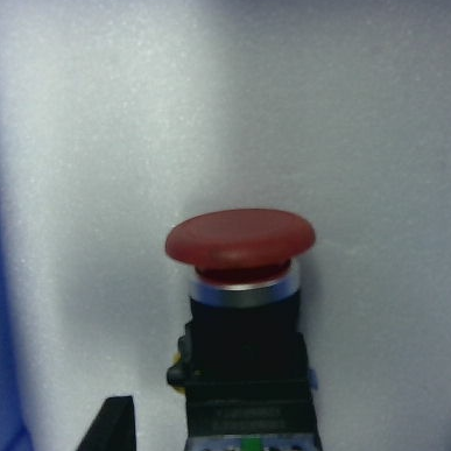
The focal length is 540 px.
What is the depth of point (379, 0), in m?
0.149
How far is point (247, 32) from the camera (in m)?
0.151
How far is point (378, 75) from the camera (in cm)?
15.3
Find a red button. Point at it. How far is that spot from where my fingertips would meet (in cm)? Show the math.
Where the fingertips would meet: at (304, 406), depth ≈ 16.0 cm
Red button: at (222, 242), depth ≈ 12.8 cm
Forward = object depth − fingertip depth = 12.8 − 16.0 = -3.2 cm
Right of the fingertips ≈ -2.2 cm
Down from the fingertips ≈ -5.0 cm
Distance = √(forward² + right² + down²) = √((-3.2)² + (-2.2)² + (-5.0)²) = 6.3 cm
